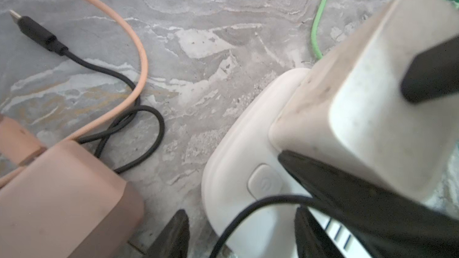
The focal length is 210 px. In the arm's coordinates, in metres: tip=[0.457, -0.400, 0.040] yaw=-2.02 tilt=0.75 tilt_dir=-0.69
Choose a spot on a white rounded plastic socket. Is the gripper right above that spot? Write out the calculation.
White rounded plastic socket: pixel (232, 164)
Where the gripper would land: (239, 219)
Error right in the image ≈ -0.003 m
Error up in the image ≈ 0.023 m
Image right, in the arm's axes = (cos(yaw), sin(yaw)) = (cos(-2.02), sin(-2.02)) = (-0.434, -0.901)
Image up, in the arm's axes = (-sin(yaw), cos(yaw)) = (0.901, -0.434)
Move = error right × image right + error up × image up = -0.003 × (-0.434, -0.901) + 0.023 × (0.901, -0.434) = (0.022, -0.007) m
New position = tip + move = (0.457, -0.400) + (0.022, -0.007) = (0.479, -0.407) m
Length of the move = √(0.022² + (-0.007)²) = 0.023 m
Lined up (within 0.02 m)? 0.023 ≥ 0.02, so no
